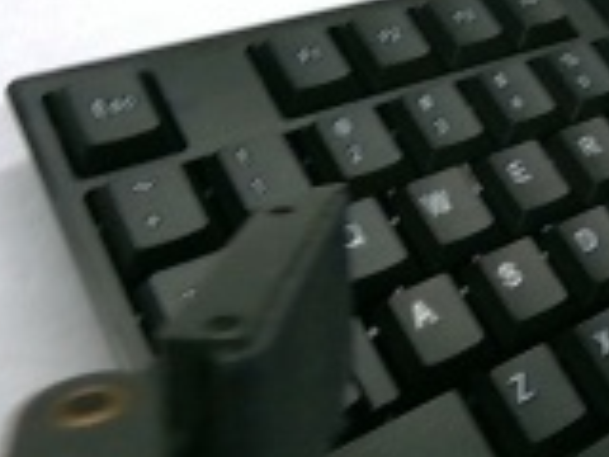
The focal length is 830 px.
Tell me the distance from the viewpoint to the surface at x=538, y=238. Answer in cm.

15.7 cm.

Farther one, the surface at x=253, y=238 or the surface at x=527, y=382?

The surface at x=527, y=382.

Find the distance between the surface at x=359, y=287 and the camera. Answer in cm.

14.5 cm.

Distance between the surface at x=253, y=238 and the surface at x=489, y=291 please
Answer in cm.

6.9 cm.

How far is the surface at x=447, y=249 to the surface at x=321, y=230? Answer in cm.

6.3 cm.

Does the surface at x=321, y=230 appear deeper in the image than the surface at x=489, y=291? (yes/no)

No.

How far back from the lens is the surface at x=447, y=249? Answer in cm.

14.9 cm.

